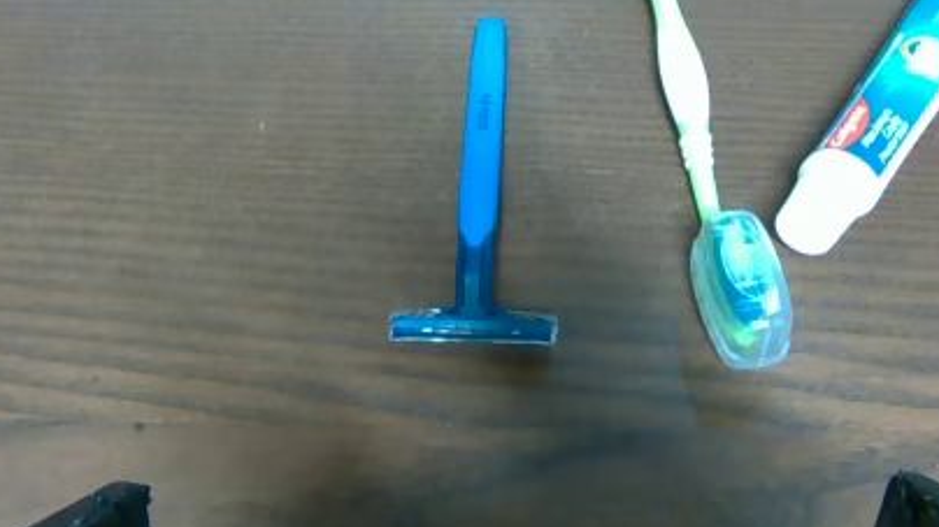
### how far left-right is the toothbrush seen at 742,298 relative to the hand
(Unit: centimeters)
6.0 to the right

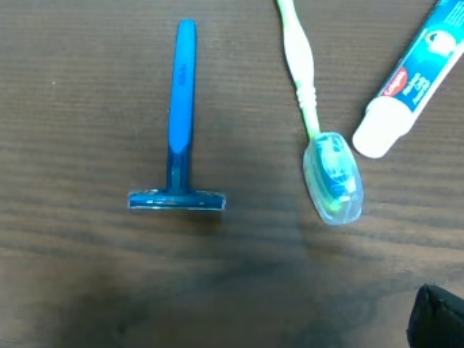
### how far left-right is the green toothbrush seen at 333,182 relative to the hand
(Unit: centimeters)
6.0 to the right

